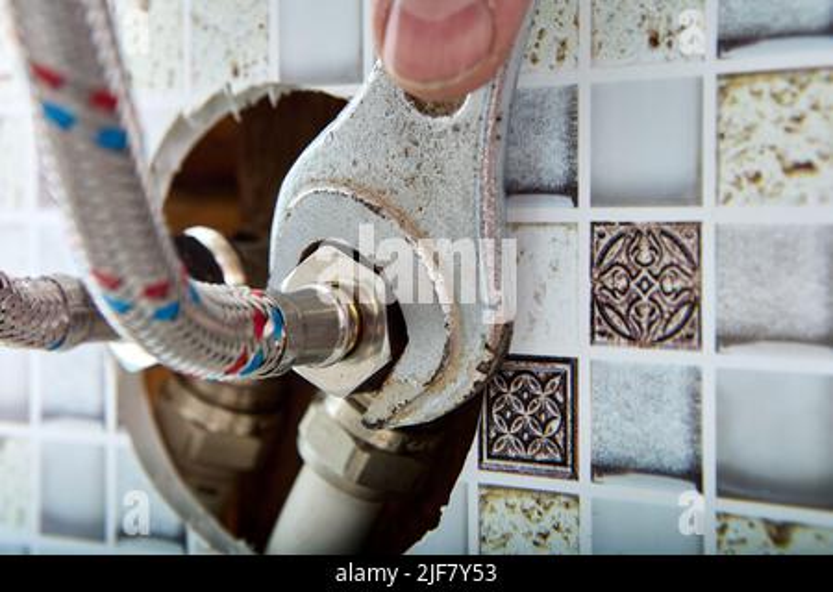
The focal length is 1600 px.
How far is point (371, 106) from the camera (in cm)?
30.3
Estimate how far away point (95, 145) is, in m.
0.231
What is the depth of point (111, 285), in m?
0.239
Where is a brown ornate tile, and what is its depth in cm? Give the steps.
Position in the image: (646, 285)
Endpoints: (643, 224), (650, 346)
Apparent size = sqrt((650 - 643)**2 + (346 - 224)**2) = 122 px
True size ~ 2.2 cm
Depth = focal length * true size / apparent size = 1600 * 2.2 / 122 = 28.9 cm
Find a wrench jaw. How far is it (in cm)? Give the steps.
Position in the image: (411, 211)
Endpoints: (378, 67), (441, 415)
Apparent size = sqrt((441 - 378)**2 + (415 - 67)**2) = 354 px
True size ~ 6.6 cm
Depth = focal length * true size / apparent size = 1600 * 6.6 / 354 = 29.8 cm
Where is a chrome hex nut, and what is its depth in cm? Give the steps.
Position in the image: (363, 308)
Endpoints: (334, 246), (360, 385)
Apparent size = sqrt((360 - 334)**2 + (385 - 246)**2) = 141 px
True size ~ 2.7 cm
Depth = focal length * true size / apparent size = 1600 * 2.7 / 141 = 30.6 cm
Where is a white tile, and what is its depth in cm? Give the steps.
Position in the image: (547, 289)
Endpoints: (545, 354), (547, 224)
Apparent size = sqrt((547 - 545)**2 + (354 - 224)**2) = 130 px
True size ~ 2.4 cm
Depth = focal length * true size / apparent size = 1600 * 2.4 / 130 = 29.5 cm
